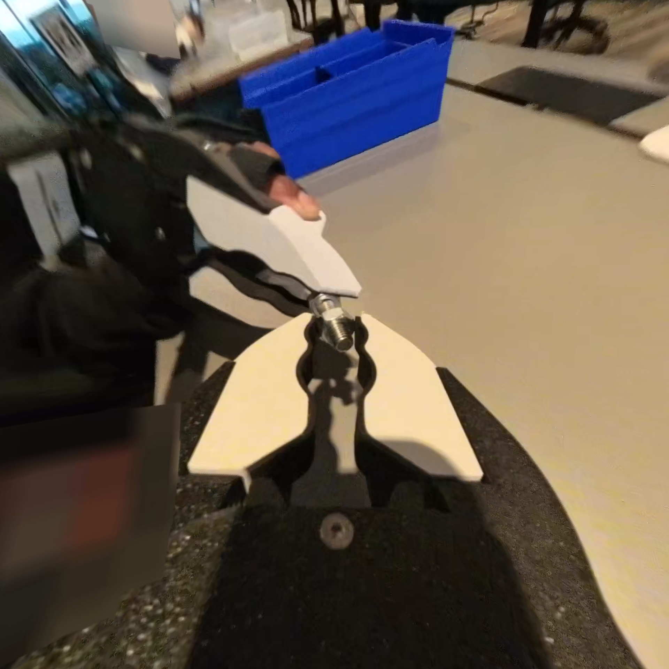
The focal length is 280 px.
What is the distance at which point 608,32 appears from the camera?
2438mm

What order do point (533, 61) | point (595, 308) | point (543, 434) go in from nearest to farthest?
point (543, 434)
point (595, 308)
point (533, 61)

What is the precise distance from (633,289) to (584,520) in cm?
18.0

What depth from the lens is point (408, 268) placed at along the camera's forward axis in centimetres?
28.4

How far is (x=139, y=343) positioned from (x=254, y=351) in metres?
0.26

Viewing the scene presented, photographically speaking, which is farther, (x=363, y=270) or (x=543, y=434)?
(x=363, y=270)

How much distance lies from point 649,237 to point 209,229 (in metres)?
0.35

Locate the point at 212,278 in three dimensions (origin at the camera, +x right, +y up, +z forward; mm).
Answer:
(-68, 31, 155)

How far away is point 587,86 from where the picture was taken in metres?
0.41

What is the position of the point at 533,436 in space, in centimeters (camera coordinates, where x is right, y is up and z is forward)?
(12.5, -6.4, 17.6)

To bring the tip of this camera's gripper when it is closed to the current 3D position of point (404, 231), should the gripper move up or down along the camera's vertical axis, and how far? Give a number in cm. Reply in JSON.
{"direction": "up", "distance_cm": 10.7}

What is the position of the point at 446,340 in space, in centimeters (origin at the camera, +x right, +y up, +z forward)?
(9.1, -0.5, 22.9)

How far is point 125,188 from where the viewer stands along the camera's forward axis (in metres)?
0.13

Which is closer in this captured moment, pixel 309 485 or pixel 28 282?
pixel 309 485

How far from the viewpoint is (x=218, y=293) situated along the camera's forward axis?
16.0cm

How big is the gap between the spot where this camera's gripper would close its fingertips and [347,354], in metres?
0.10

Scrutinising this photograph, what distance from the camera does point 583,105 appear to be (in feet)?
1.27

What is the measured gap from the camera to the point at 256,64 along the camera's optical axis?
4.502 feet

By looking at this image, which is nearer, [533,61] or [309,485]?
[309,485]

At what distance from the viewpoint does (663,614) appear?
4.94 inches

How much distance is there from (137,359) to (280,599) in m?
0.33

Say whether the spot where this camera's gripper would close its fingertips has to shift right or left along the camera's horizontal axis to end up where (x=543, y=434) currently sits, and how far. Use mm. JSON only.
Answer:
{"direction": "right", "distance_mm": 131}

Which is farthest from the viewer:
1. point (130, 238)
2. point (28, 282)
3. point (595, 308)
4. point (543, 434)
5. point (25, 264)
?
point (28, 282)

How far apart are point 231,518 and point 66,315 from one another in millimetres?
343

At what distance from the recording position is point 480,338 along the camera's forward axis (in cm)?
22.3

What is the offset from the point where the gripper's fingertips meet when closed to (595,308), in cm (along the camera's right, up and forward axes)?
(20.2, 1.0, 7.3)

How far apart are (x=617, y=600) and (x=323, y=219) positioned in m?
0.24
